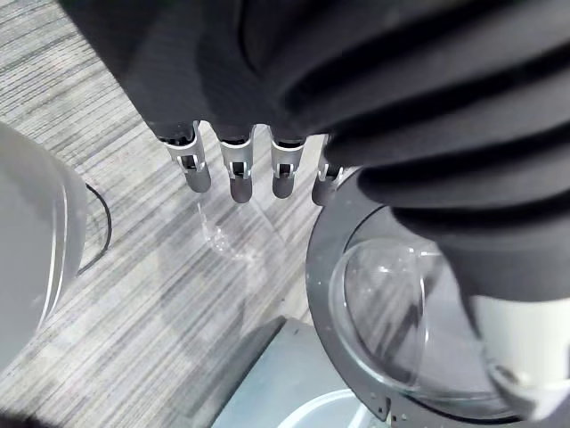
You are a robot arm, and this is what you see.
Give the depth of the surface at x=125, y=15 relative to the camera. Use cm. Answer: About 6.1 centimeters.
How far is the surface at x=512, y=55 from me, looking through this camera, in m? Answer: About 0.043 meters from the camera.
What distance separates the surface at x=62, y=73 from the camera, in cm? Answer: It's 47.0 centimeters away.
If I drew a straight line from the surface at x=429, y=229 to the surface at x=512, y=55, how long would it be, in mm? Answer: Just about 44 millimeters.
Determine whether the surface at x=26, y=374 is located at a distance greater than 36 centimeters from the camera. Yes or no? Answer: Yes
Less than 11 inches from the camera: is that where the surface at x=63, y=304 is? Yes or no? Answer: No
